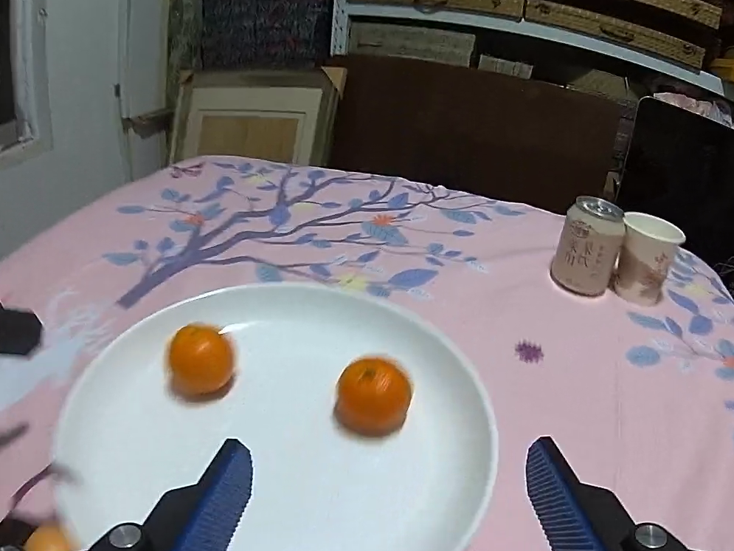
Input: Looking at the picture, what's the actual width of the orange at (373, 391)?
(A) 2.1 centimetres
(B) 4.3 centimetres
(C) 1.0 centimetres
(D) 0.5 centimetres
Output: (B)
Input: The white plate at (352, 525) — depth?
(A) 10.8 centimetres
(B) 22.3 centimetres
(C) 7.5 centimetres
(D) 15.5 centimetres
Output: (B)
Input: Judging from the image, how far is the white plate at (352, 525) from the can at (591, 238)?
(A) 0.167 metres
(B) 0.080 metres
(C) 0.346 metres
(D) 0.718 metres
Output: (C)
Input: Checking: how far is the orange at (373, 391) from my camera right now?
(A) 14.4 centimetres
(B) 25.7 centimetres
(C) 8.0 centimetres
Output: (B)
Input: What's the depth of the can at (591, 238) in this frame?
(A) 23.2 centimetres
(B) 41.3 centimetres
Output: (B)
